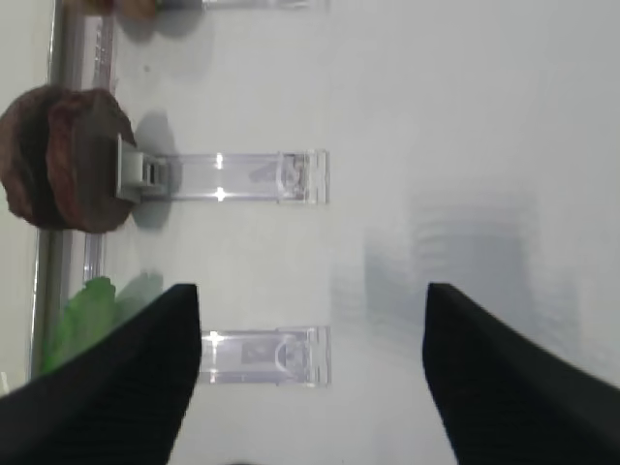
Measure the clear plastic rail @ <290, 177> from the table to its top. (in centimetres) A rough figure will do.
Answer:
4 cm
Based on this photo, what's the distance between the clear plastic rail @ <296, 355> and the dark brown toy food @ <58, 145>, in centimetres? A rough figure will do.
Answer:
20 cm
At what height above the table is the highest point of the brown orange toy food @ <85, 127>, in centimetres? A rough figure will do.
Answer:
10 cm
